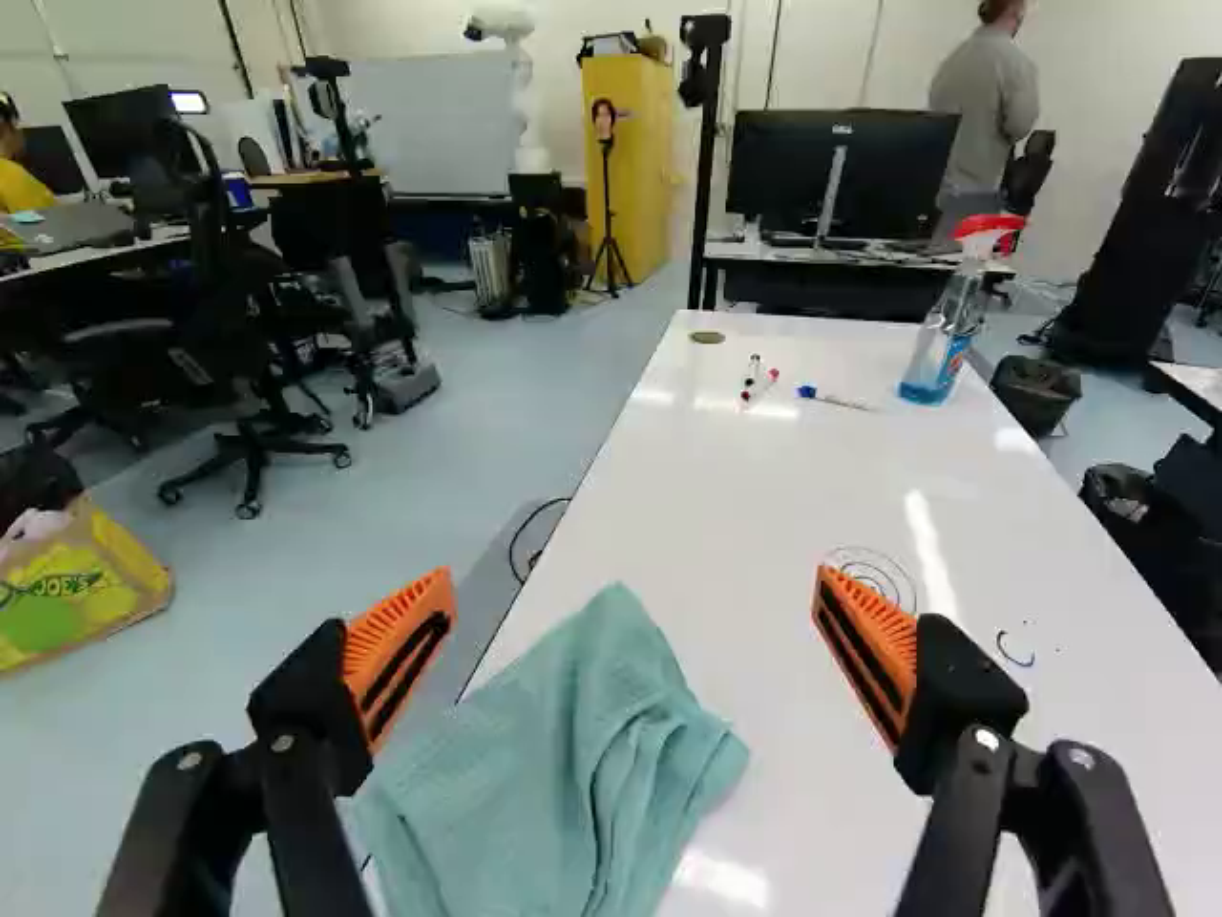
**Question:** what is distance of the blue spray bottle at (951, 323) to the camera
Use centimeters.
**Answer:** About 67.5 centimeters from the camera.

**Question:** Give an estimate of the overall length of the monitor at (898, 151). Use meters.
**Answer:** It measures roughly 0.736 meters.

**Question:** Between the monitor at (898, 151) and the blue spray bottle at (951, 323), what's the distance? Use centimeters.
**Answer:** roughly 133.6 centimeters

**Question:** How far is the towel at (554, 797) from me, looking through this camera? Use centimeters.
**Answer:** About 27.8 centimeters.

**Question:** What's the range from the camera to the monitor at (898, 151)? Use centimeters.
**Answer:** Around 155.4 centimeters.

